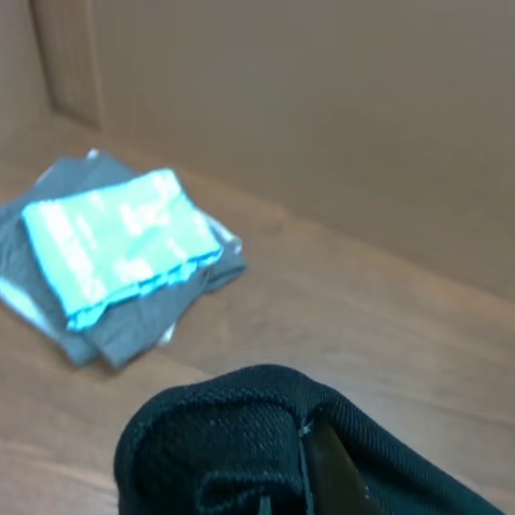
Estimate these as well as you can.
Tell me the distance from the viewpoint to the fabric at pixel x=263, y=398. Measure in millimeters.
It's 88 mm away.

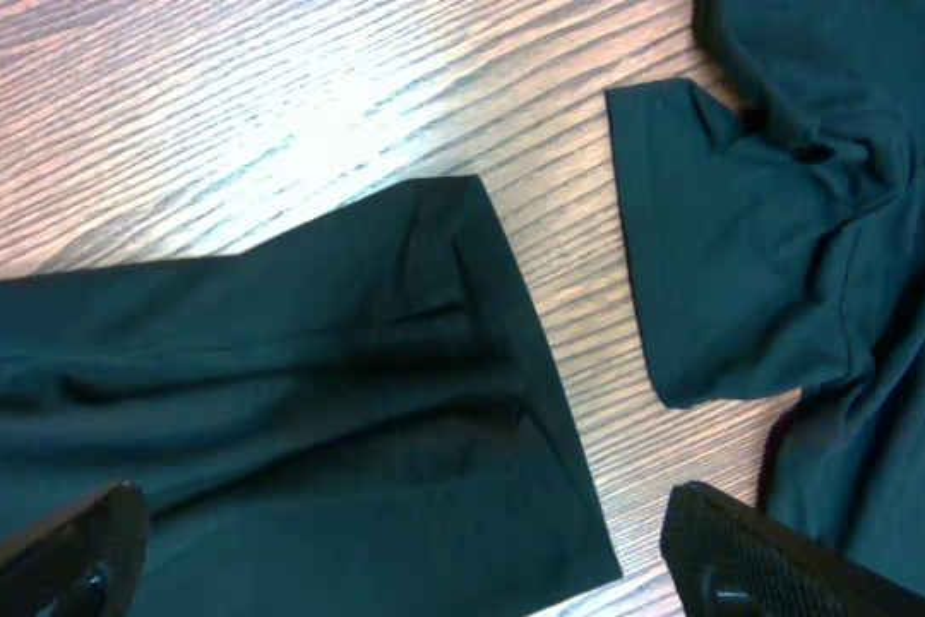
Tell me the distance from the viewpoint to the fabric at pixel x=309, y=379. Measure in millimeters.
It's 272 mm away.

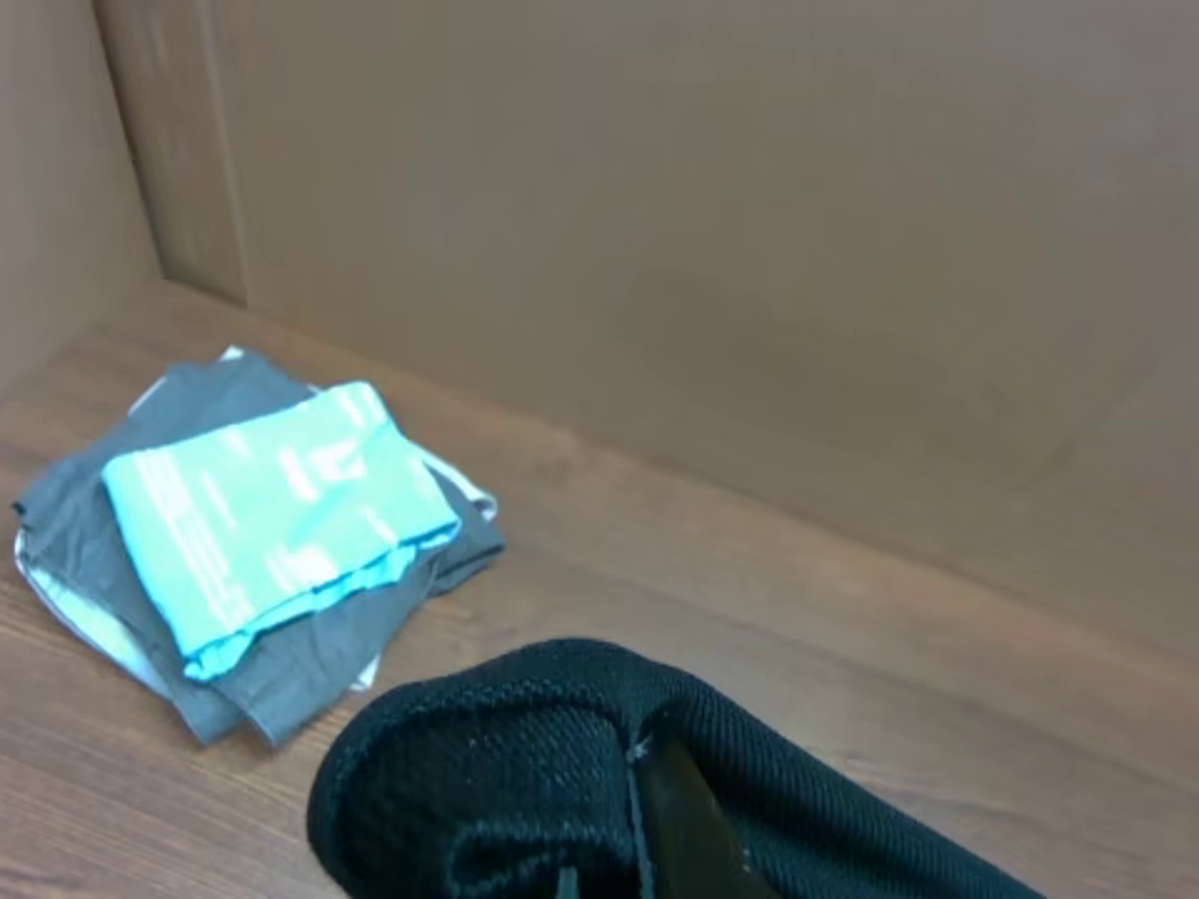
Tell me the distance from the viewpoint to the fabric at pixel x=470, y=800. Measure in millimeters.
It's 83 mm away.

